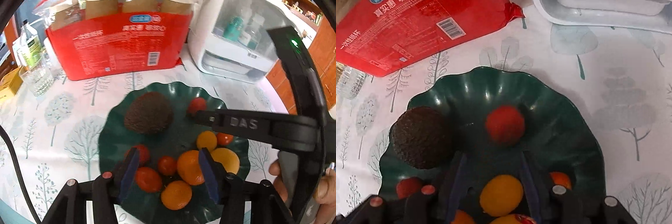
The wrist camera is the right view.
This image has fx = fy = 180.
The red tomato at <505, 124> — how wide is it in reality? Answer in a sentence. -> The red tomato at <505, 124> is approximately 3 cm in width.
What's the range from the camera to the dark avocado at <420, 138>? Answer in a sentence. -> The dark avocado at <420, 138> is at a depth of 14 cm.
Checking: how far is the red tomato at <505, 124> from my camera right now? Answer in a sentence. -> In camera coordinates, the red tomato at <505, 124> has a depth of 14 cm.
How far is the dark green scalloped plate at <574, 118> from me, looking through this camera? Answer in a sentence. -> Relative to the camera, the dark green scalloped plate at <574, 118> sits at a depth of 13 cm.
